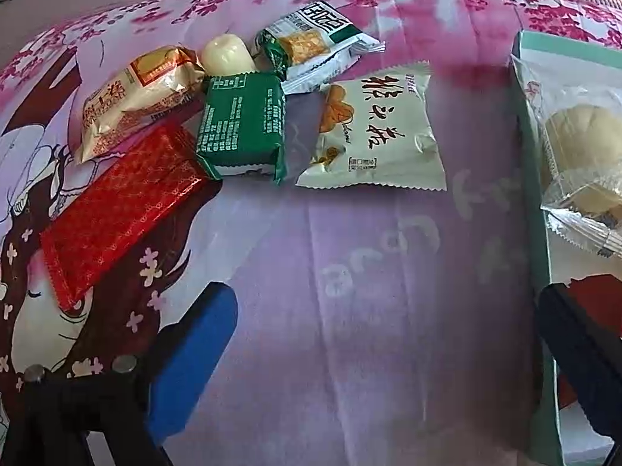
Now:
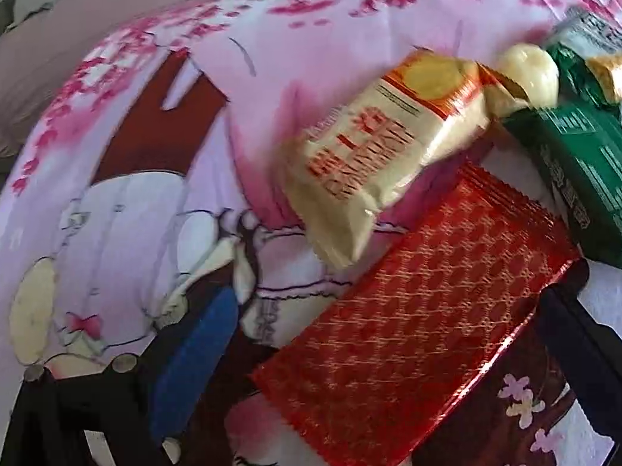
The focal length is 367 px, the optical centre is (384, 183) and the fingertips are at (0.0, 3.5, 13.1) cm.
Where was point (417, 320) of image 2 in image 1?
[108, 203]
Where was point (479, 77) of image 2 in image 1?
[178, 58]
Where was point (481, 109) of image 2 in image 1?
[177, 79]
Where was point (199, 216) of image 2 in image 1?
[45, 149]
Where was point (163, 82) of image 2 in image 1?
[55, 70]
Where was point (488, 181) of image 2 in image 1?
[173, 125]
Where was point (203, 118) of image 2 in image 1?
[65, 93]
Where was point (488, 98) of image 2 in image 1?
[187, 72]
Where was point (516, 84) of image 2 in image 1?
[197, 60]
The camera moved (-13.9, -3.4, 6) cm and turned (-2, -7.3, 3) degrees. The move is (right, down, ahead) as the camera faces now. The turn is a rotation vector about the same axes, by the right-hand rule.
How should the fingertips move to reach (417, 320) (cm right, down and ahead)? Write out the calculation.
Match in image 1: (108, 203)
Lens distortion: too large to triangulate
Depth: about 11.6 cm
Right of the camera: about 1.1 cm
Down from the camera: about 4.6 cm
From the fingertips = (right, down, depth) - fingertips = (1.1, 4.6, 11.6) - (0.0, 3.5, 13.1) = (1.1, 1.1, -1.5) cm
Between the fingers? yes
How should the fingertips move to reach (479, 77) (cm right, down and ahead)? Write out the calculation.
Match in image 1: (178, 58)
Lens distortion: too large to triangulate
Depth: about 13.6 cm
Right of the camera: about 3.7 cm
Down from the camera: about -4.2 cm
From the fingertips = (right, down, depth) - fingertips = (3.7, -4.2, 13.6) - (0.0, 3.5, 13.1) = (3.7, -7.7, 0.5) cm
Between the fingers? no
